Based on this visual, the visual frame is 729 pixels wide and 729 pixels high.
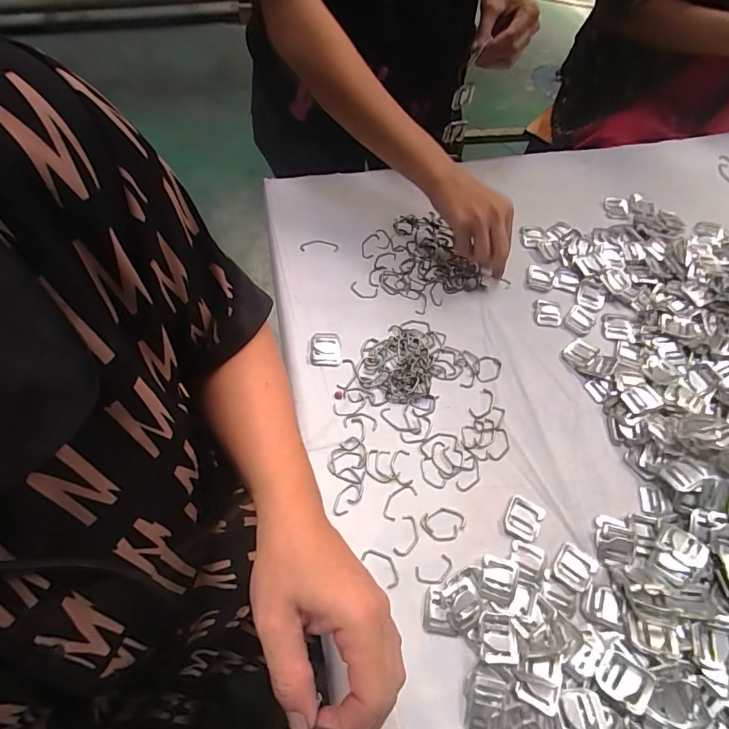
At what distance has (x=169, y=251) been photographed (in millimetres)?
245

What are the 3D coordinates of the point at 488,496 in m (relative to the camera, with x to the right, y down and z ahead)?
(0.115, 0.122, 0.422)

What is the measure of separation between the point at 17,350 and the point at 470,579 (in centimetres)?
35.3

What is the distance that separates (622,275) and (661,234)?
10.6cm

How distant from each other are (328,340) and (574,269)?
32.3cm

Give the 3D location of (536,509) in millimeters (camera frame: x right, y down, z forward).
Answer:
(158, 133, 418)

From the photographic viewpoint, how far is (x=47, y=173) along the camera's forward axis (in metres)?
0.174

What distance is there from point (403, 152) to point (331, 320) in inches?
7.91

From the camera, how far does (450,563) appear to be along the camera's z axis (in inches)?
15.50

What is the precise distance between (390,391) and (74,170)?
1.103 feet

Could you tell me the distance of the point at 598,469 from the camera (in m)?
0.442

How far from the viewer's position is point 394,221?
0.589 m

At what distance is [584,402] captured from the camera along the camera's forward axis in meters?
0.478

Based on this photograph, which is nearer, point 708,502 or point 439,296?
point 708,502

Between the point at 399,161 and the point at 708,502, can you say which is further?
the point at 399,161

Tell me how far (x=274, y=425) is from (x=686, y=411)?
0.409 meters

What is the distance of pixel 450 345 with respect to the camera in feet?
1.646

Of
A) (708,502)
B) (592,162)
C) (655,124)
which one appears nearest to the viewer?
(708,502)

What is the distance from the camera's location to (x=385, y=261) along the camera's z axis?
55.8cm

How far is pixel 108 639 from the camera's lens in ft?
0.859

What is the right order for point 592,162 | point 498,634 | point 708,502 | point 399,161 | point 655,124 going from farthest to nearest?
1. point 655,124
2. point 592,162
3. point 399,161
4. point 708,502
5. point 498,634

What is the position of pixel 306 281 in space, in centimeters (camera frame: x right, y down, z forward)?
(-6.8, -9.8, 53.9)
